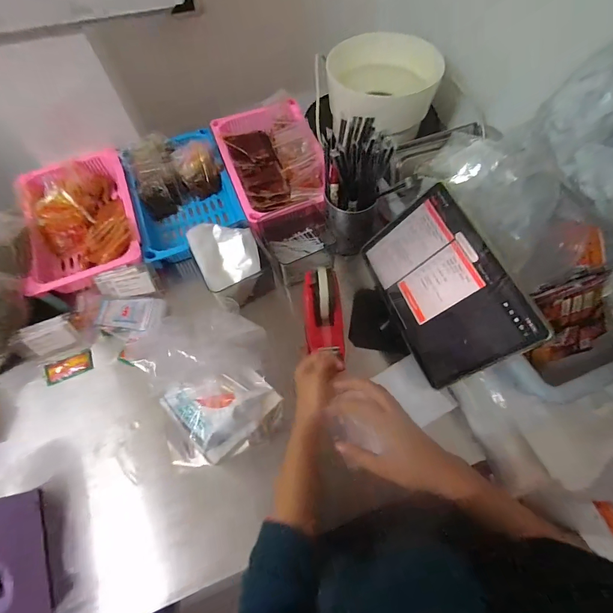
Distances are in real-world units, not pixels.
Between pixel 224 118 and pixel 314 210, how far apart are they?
0.999ft

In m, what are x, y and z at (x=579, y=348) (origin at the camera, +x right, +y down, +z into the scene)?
(0.402, 0.062, 0.497)

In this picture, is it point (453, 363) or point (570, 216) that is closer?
point (453, 363)

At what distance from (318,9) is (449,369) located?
76.1cm

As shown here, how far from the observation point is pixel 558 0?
571mm

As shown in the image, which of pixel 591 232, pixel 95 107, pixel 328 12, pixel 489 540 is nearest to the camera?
pixel 489 540

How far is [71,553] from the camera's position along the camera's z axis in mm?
486

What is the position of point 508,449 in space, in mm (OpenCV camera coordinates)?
(288, 204, 480)

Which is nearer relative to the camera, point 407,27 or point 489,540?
point 489,540

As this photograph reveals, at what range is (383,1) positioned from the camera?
0.722m

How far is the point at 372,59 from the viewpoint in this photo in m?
0.642

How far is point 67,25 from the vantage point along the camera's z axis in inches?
20.75

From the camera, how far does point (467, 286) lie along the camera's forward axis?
446mm

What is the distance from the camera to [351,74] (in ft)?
2.163

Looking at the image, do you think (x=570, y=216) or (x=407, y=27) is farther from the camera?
(x=407, y=27)

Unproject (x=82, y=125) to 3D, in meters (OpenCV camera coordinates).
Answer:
(-0.422, -0.341, 0.633)

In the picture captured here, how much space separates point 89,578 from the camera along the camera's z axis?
48.8cm

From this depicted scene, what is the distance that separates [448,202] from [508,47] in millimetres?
443

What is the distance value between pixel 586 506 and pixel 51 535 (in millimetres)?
1070

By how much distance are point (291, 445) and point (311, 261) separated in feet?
1.153

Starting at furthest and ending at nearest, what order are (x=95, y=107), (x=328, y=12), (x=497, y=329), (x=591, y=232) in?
(x=328, y=12) > (x=95, y=107) > (x=591, y=232) > (x=497, y=329)

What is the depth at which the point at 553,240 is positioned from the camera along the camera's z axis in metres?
0.523

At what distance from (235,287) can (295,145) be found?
1.084 feet
